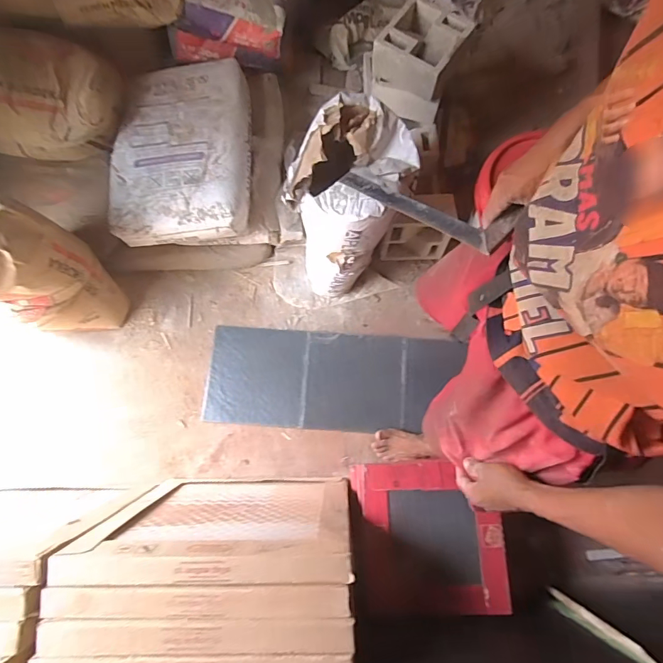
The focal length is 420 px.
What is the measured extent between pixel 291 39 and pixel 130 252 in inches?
38.30

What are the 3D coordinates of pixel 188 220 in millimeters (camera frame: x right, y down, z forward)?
(-394, -308, 1156)

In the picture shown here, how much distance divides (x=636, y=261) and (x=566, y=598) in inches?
41.31

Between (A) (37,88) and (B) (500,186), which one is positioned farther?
(A) (37,88)

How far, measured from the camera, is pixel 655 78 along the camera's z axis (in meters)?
0.230

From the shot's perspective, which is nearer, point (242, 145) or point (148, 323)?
point (242, 145)

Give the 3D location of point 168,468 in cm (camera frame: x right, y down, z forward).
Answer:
(-47.3, 39.9, 121.6)

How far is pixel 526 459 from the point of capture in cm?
54.4

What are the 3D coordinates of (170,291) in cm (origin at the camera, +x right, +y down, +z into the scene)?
(-52.5, -13.2, 136.5)

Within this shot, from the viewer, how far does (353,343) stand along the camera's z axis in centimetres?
133.7

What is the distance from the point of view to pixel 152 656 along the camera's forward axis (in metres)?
0.650

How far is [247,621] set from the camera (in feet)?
2.196

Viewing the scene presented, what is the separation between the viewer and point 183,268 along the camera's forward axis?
4.480 feet

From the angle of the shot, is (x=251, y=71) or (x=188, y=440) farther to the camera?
(x=251, y=71)

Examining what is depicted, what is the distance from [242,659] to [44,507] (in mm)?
766

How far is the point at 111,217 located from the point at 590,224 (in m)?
1.213

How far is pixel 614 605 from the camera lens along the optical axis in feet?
3.147

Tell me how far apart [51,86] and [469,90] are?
1.416m

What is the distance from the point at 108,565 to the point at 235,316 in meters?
0.775

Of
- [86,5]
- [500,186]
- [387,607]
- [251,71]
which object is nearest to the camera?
[500,186]

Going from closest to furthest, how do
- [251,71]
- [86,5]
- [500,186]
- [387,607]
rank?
[500,186] → [387,607] → [86,5] → [251,71]

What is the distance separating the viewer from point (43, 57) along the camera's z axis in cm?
119.8

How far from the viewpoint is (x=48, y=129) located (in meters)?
1.179
